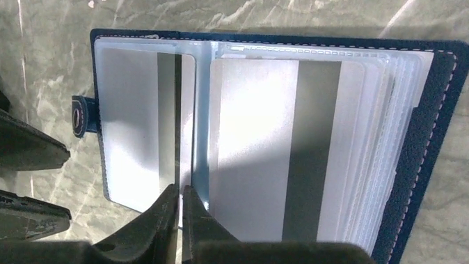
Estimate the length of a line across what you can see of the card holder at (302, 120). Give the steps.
True size ≈ 15.3 cm
Opposite edges: (101, 152), (432, 163)
Apparent size = sqrt((432 - 101)^2 + (163 - 152)^2) = 331 px
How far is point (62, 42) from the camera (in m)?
0.182
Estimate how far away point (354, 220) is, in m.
0.105
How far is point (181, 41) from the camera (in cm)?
13.0
